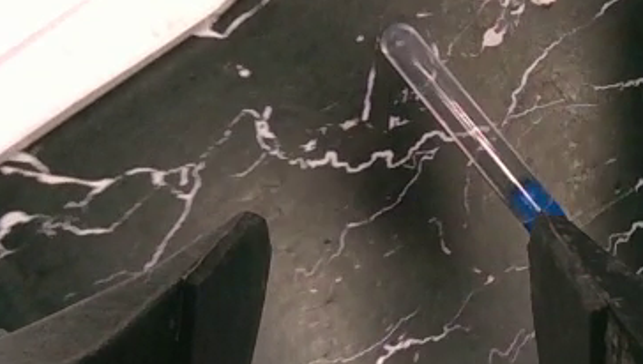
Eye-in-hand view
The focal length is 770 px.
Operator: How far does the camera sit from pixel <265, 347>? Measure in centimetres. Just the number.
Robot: 26.7
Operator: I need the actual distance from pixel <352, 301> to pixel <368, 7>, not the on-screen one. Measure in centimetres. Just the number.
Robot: 9.7
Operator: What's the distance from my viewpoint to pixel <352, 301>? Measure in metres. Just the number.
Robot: 0.261
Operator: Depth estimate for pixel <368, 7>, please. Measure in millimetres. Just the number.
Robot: 247
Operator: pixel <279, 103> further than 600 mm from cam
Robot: No.
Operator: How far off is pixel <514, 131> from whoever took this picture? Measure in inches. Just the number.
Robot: 9.7
